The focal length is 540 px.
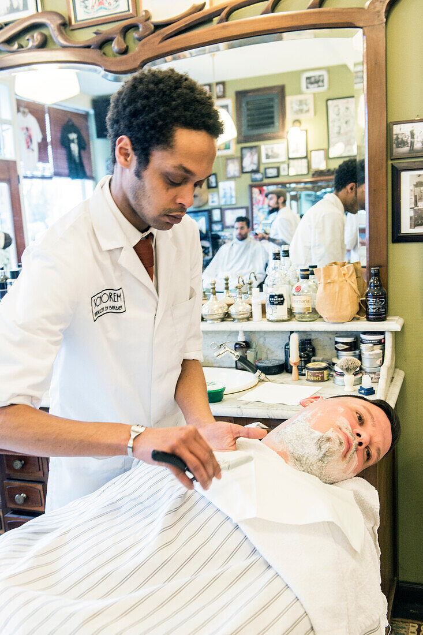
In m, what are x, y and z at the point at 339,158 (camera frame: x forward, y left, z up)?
(2.48, -0.59, 0.73)

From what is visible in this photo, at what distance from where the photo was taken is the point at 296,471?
1303mm

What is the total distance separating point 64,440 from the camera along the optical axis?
1.15 metres

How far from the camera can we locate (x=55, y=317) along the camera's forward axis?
4.24 ft

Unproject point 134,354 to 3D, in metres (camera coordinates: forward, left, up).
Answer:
(1.53, 0.22, -0.11)

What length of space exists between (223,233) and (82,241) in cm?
142

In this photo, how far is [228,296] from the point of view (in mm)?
2705

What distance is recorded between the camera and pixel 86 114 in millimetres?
2980

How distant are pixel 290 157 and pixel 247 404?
1.20 meters

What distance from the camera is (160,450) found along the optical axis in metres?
1.06

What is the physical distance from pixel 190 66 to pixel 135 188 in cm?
158

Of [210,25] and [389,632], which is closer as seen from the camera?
[389,632]

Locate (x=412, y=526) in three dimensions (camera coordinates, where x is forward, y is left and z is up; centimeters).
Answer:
(248, -92, -96)

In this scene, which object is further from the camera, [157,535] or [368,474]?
[368,474]

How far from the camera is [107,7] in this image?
105 inches

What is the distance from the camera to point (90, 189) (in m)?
3.09

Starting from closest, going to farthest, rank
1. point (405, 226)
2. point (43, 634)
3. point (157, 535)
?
point (43, 634) < point (157, 535) < point (405, 226)

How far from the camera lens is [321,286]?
2355 mm

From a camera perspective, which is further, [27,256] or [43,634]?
[27,256]

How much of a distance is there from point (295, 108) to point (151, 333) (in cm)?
153

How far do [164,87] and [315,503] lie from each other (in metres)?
1.03

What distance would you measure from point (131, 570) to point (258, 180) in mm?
1976

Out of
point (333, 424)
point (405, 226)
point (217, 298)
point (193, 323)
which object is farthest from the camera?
point (217, 298)
